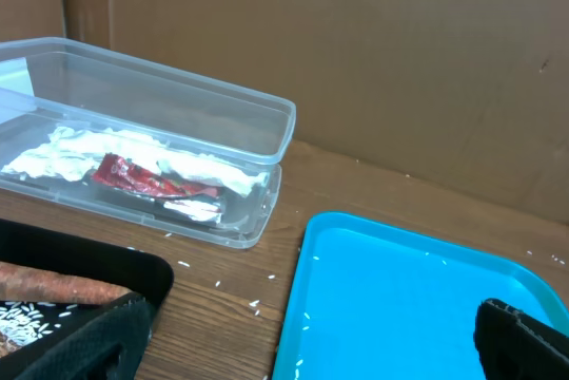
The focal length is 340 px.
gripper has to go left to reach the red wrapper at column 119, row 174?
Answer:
Yes.
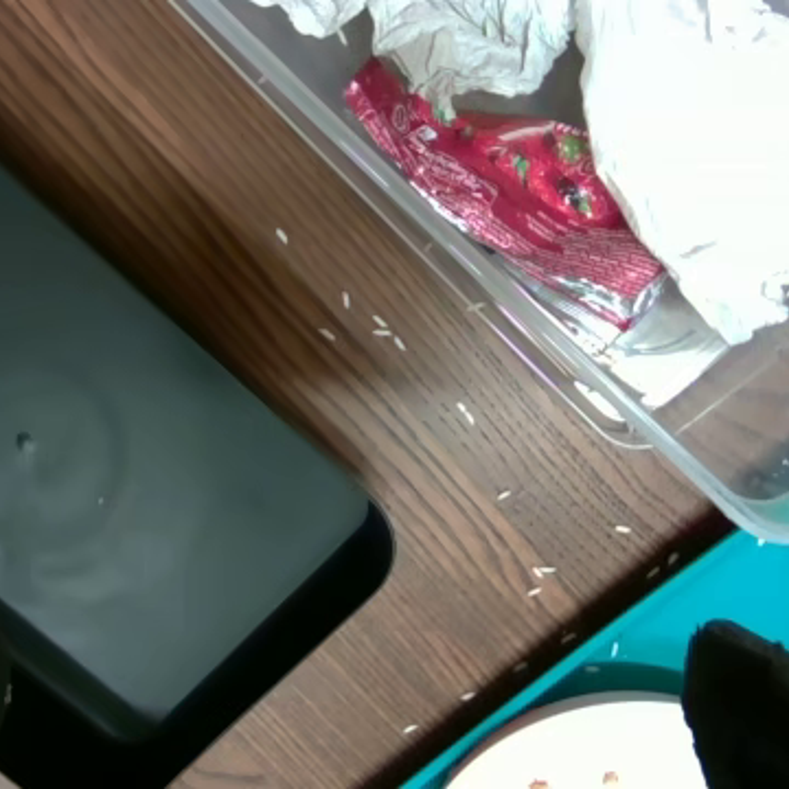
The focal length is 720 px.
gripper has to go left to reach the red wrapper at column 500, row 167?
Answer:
No.
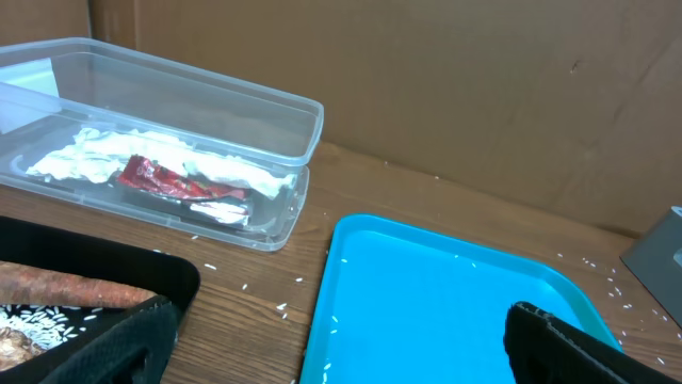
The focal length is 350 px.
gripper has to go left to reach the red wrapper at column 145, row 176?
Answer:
Yes.
